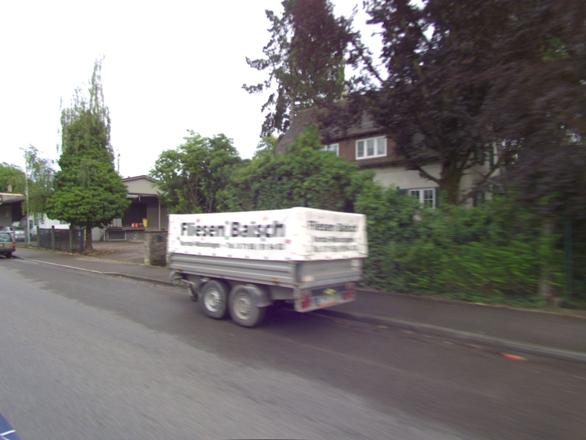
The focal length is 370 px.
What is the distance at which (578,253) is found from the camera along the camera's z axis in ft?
22.5

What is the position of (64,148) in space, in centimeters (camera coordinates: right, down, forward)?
(-1241, -377, 1902)

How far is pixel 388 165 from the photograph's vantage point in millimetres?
18029

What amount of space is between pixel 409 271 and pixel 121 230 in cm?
3415

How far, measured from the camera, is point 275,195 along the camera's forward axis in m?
9.99

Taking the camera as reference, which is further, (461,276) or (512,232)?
(512,232)

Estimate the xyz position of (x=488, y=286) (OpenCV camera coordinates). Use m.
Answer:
(3.77, 1.26, 7.36)

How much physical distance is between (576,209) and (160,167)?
14.2m

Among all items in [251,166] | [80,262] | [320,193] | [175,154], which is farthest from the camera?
[80,262]

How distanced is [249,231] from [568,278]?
18.1 feet

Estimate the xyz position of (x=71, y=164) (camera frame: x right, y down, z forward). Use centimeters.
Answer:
(-1226, -298, 1949)

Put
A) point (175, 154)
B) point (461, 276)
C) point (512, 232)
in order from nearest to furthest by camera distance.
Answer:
point (461, 276), point (512, 232), point (175, 154)

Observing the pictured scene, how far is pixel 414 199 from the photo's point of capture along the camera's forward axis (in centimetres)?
862

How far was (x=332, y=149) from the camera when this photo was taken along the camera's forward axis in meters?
9.77

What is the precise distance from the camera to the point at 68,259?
17.6 m

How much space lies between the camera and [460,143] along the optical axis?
1263 cm

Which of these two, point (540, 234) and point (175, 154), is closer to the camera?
point (540, 234)

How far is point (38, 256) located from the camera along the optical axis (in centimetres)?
1960

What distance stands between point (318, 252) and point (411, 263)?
346cm

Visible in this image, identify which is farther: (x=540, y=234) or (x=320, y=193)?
(x=320, y=193)

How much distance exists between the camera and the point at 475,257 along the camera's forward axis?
23.8 feet

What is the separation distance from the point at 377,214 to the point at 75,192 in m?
16.7

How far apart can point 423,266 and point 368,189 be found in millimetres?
2023
